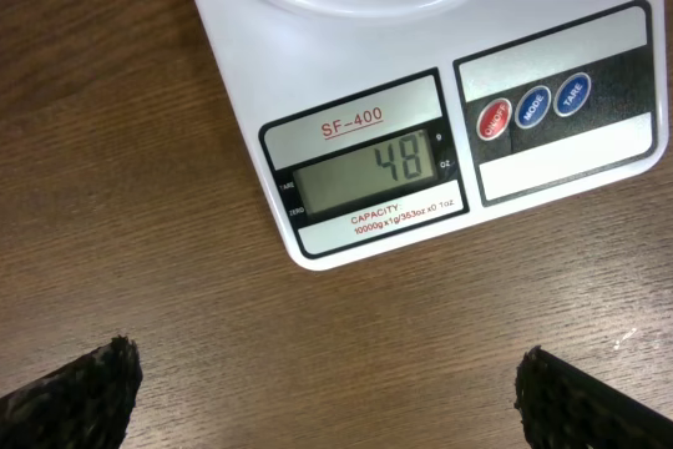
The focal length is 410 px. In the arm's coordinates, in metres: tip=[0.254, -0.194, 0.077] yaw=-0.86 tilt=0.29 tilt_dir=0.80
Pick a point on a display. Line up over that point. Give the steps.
Display: at (391, 164)
Spot straight below the gripper: (339, 268)
Error right in the picture ≈ 0.020 m
Error up in the picture ≈ 0.046 m
Picture right, in the arm's axes = (cos(yaw), sin(yaw)) = (cos(-0.86), sin(-0.86)) = (0.652, -0.758)
Picture up, in the arm's axes = (-sin(yaw), cos(yaw)) = (0.758, 0.652)
Move = error right × picture right + error up × picture up = 0.020 × (0.652, -0.758) + 0.046 × (0.758, 0.652) = (0.048, 0.015) m
Target = tip + move = (0.254, -0.194) + (0.048, 0.015) = (0.302, -0.179) m
Distance to move = √(0.048² + 0.015²) = 0.050 m
Already lined up (within 0.02 m)? 0.050 ≥ 0.02, so no
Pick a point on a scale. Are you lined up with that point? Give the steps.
Scale: at (439, 112)
Spot straight below the gripper: (339, 268)
Error right in the picture ≈ 0.036 m
Error up in the picture ≈ 0.065 m
Picture right, in the arm's axes = (cos(yaw), sin(yaw)) = (cos(-0.86), sin(-0.86)) = (0.652, -0.758)
Picture up, in the arm's axes = (-sin(yaw), cos(yaw)) = (0.758, 0.652)
Move = error right × picture right + error up × picture up = 0.036 × (0.652, -0.758) + 0.065 × (0.758, 0.652) = (0.073, 0.015) m
Target = tip + move = (0.254, -0.194) + (0.073, 0.015) = (0.327, -0.179) m
Distance to move = √(0.073² + 0.015²) = 0.075 m
Lined up (within 0.02 m)? 0.075 ≥ 0.02, so no
